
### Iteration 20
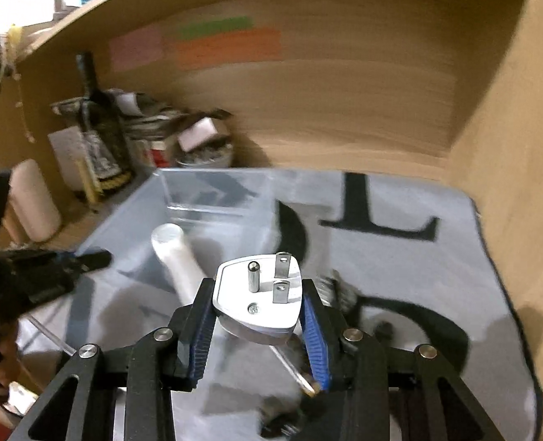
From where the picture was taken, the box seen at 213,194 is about 329 mm away.
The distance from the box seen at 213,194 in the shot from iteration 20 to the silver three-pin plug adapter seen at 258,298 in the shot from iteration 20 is 240 mm.

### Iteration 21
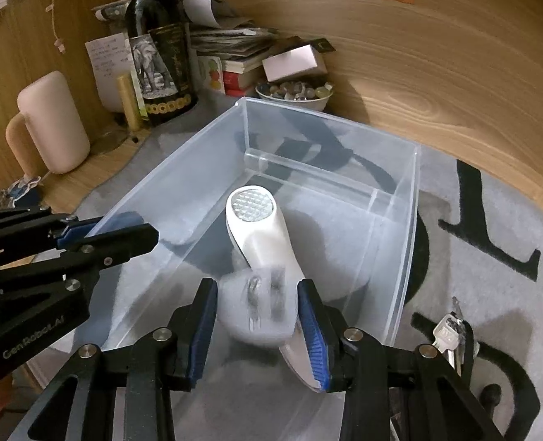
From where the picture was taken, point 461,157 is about 319 mm away.
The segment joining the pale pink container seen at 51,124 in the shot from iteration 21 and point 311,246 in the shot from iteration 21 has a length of 364 mm.

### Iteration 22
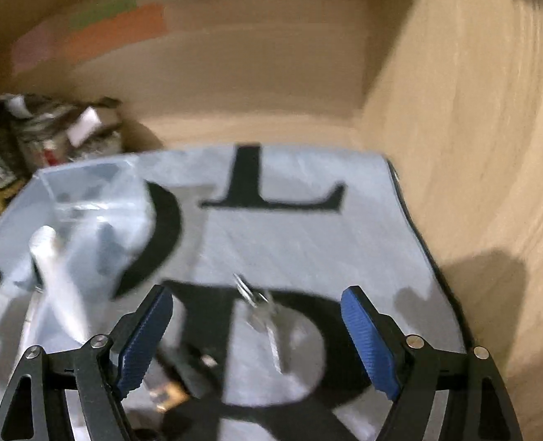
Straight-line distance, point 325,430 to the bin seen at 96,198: 332 mm.
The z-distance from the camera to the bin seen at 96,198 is 261 mm.
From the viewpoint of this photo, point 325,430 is 119 mm away.
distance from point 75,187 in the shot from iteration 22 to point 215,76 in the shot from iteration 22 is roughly 270 mm
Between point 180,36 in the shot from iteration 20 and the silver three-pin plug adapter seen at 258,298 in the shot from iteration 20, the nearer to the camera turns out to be the silver three-pin plug adapter seen at 258,298 in the shot from iteration 20.

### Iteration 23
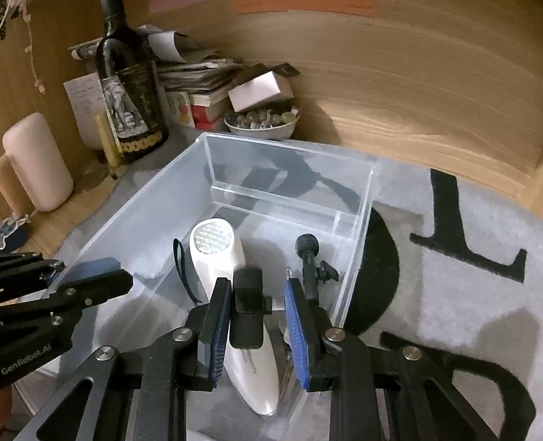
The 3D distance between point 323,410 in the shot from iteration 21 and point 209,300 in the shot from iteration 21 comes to 104 mm.
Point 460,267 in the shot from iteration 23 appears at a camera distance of 199 mm.
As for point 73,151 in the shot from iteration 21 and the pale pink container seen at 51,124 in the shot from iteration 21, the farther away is point 73,151 in the shot from iteration 21.
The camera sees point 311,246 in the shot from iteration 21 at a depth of 203 mm.
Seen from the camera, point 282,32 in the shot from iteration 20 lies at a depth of 349 mm.
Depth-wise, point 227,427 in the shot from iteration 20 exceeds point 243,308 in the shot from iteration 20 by 34 mm.
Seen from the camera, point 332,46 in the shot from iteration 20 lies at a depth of 348 mm.
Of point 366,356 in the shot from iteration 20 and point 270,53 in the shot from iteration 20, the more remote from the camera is point 270,53 in the shot from iteration 20.
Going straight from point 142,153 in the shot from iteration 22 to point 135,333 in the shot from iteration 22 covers 378 mm.
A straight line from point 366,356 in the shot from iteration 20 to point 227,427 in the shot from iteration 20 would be 145 mm long.
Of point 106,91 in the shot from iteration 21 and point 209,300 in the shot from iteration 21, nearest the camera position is point 209,300 in the shot from iteration 21.
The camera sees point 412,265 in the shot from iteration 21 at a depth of 191 mm.
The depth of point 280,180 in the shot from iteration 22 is 325 mm.
